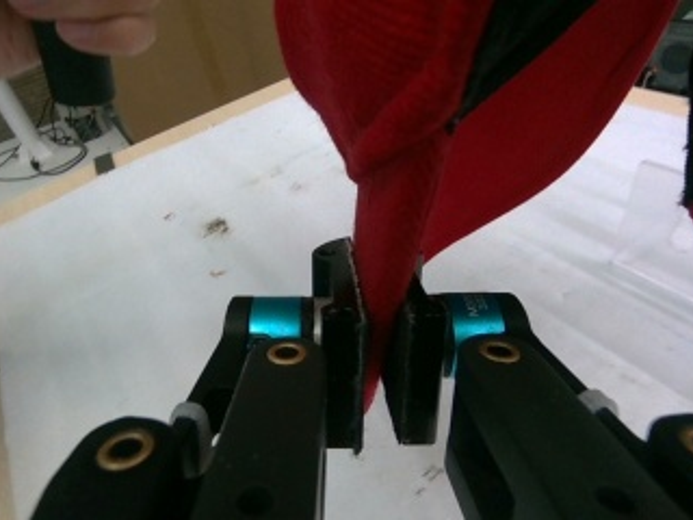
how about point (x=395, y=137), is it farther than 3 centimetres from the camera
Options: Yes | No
Yes

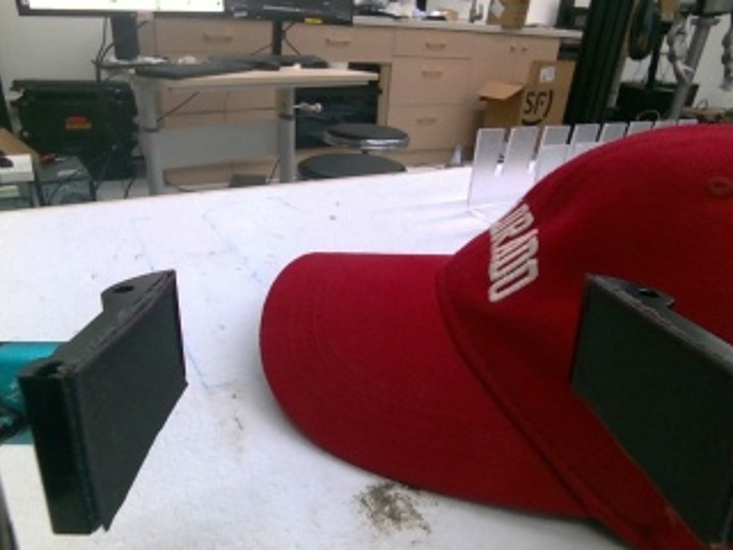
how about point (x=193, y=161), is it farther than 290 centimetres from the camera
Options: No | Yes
No

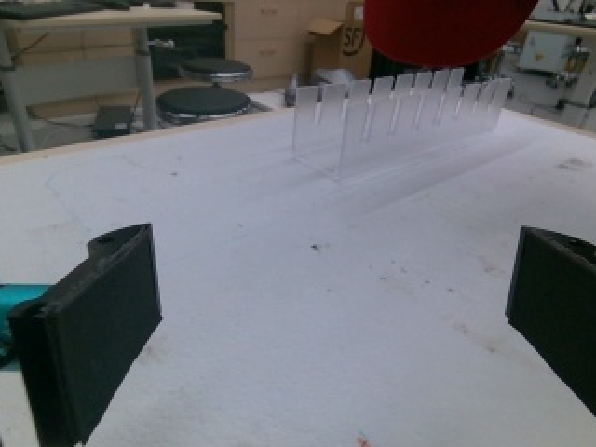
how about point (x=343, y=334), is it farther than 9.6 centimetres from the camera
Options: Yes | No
Yes

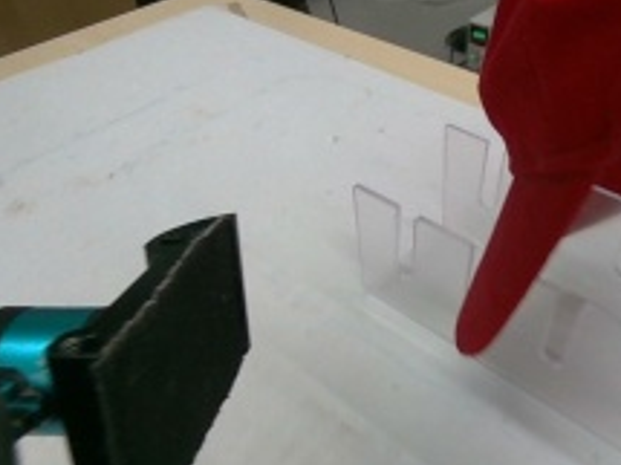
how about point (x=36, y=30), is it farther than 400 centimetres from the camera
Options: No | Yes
No

